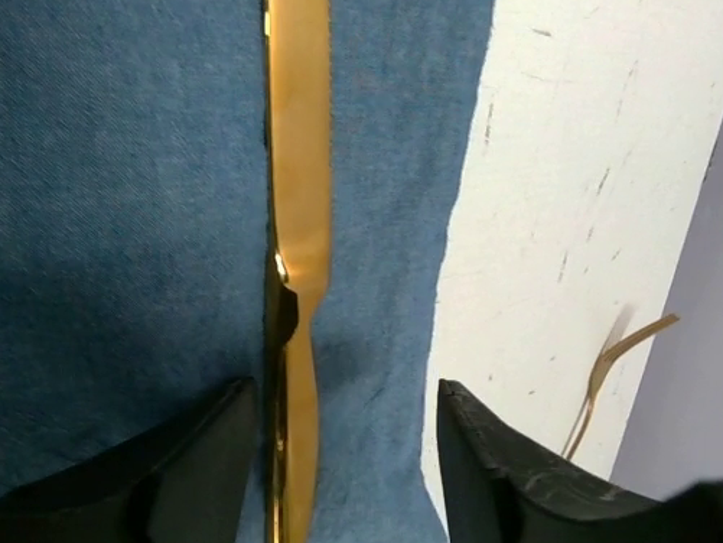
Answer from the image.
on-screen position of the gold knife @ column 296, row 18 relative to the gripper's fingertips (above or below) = above
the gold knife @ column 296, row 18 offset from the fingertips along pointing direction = 4 cm
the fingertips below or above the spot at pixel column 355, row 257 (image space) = below
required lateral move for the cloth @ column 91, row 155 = left
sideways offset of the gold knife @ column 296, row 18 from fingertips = 1 cm left
